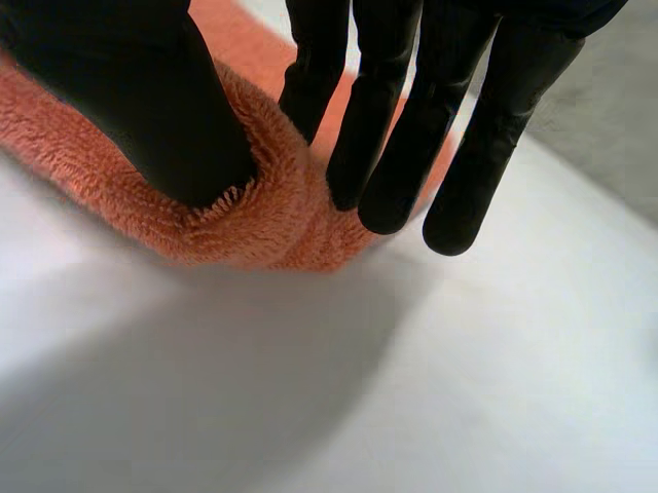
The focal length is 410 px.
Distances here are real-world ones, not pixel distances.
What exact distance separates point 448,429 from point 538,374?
0.064 metres

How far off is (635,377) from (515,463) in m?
0.117

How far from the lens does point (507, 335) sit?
182mm

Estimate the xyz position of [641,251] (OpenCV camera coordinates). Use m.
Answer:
(0.292, 0.007, 0.371)

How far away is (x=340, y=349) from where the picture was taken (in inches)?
5.39

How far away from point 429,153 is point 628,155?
0.563 m

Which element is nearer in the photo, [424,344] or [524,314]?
[424,344]

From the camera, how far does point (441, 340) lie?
0.161 m

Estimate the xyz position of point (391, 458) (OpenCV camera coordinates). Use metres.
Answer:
(0.019, 0.063, 0.118)

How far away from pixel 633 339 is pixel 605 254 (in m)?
0.106

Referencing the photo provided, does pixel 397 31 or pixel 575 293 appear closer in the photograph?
pixel 397 31

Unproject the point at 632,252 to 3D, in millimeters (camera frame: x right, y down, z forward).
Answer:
(273, 8, 357)

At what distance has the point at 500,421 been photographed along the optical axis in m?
0.144

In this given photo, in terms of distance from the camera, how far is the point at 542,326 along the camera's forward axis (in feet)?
0.657

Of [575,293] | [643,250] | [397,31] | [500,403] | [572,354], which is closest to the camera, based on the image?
[397,31]

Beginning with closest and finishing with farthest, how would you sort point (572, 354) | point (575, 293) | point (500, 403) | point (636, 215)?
point (500, 403)
point (572, 354)
point (575, 293)
point (636, 215)

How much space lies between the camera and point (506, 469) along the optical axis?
131 millimetres

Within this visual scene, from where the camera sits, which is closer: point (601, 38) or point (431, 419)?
point (431, 419)

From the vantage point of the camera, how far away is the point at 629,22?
496 mm

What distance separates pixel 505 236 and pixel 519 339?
8.9 cm

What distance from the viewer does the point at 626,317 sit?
0.249 metres

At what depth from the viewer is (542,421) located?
0.502ft

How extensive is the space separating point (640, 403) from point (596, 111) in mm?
485
